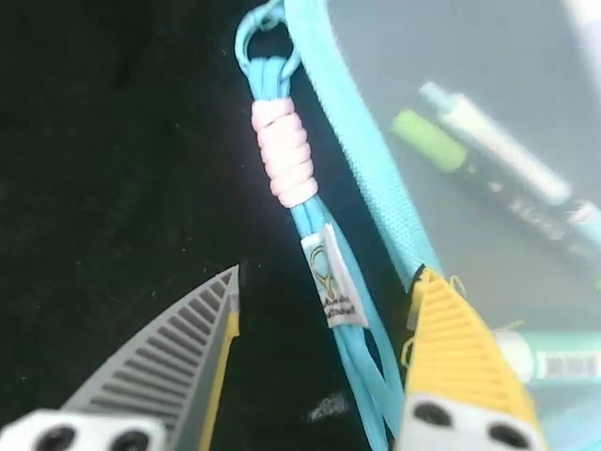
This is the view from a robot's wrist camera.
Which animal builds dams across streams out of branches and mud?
The beaver
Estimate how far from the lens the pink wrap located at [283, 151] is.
About 129 mm.
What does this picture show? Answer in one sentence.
It shows a gripper over a blue cord strap on a dark surface, next to a translucent pouch with pens or markers.
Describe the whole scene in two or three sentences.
A blue cord strap with a pink wrapped section and a small white label lies on a dark surface. Beside it on the right is a cloudy see-through pouch with a light blue edge, with several pens or markers showing. Two ribbed gripper fingers, one grey and one yellow, reach in from the bottom.
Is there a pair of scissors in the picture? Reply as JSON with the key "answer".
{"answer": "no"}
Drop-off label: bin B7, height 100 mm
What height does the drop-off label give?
The label gives a height of 100 mm.
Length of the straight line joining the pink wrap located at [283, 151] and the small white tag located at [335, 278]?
About 42 mm.
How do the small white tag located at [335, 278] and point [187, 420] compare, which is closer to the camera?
Point [187, 420].
